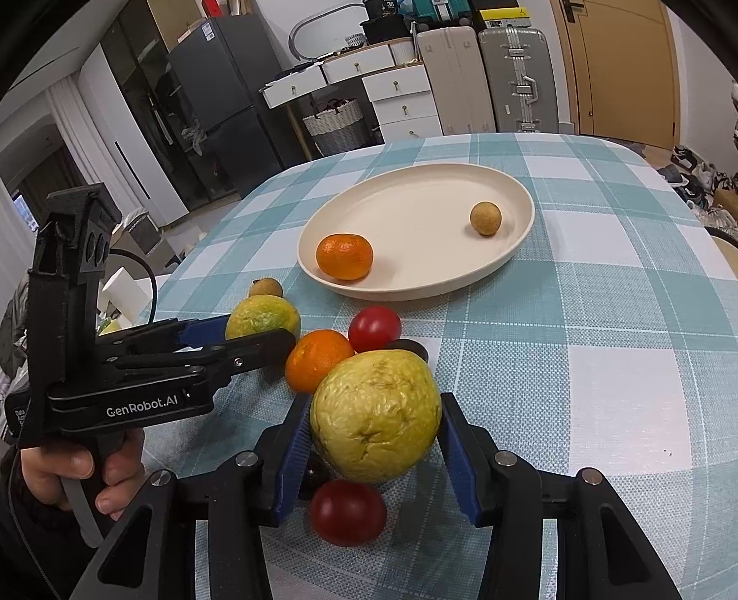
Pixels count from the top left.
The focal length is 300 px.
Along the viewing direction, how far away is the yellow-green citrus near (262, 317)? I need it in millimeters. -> Roughly 201 millimetres.
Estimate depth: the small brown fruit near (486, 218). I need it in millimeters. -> Roughly 244 millimetres.
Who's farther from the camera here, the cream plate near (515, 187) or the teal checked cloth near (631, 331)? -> The cream plate.
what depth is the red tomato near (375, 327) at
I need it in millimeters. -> Roughly 187 millimetres.
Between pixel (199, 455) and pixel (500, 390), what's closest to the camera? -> Pixel (500, 390).
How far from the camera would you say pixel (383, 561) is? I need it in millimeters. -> Roughly 111 millimetres.
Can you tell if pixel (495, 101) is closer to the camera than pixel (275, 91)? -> Yes.
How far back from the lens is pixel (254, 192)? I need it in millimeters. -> Roughly 661 millimetres.
